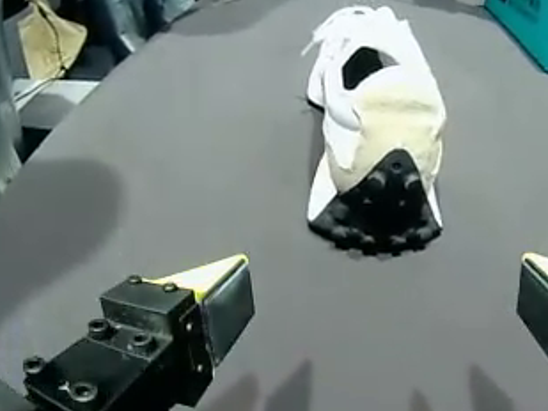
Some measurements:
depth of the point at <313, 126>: 35.0 cm
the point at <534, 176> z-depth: 27.8 cm
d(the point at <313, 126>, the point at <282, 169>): 6.6 cm
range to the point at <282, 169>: 31.1 cm
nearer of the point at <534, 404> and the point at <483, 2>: the point at <534, 404>
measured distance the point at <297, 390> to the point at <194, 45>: 46.6 cm
